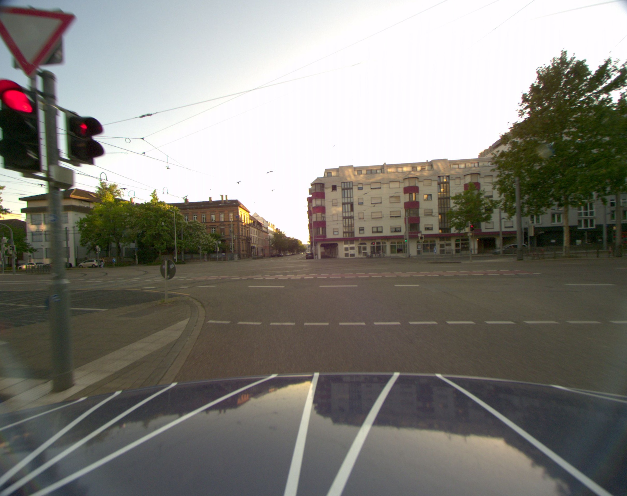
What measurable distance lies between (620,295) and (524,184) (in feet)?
56.7

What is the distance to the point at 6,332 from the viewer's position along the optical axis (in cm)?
513

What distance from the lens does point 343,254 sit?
149ft

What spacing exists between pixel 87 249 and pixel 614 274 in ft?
258

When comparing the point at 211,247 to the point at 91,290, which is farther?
the point at 211,247

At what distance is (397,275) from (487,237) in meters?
45.1

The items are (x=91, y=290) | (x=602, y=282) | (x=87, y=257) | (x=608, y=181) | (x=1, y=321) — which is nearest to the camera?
(x=1, y=321)

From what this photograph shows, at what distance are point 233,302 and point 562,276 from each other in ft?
48.9

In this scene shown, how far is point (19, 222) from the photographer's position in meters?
58.9

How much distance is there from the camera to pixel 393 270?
15.7 m

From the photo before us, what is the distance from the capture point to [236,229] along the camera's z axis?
67.7m

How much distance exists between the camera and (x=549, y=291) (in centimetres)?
817

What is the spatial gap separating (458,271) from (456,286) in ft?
17.2

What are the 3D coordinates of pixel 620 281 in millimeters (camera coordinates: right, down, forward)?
(12413, 1356, 9365)

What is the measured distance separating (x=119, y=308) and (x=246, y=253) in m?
66.7

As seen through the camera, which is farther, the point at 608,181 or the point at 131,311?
the point at 608,181

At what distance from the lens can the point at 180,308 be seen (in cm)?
686

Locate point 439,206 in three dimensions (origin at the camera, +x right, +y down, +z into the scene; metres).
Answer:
(23.19, -7.61, 43.44)

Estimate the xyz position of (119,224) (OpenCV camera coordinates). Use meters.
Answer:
(-36.37, -4.41, 45.10)

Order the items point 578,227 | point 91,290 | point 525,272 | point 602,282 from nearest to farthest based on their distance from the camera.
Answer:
point 602,282
point 91,290
point 525,272
point 578,227

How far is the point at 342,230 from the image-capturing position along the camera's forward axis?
149 feet

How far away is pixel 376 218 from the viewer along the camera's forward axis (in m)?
44.6

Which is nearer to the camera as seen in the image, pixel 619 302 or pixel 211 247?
pixel 619 302
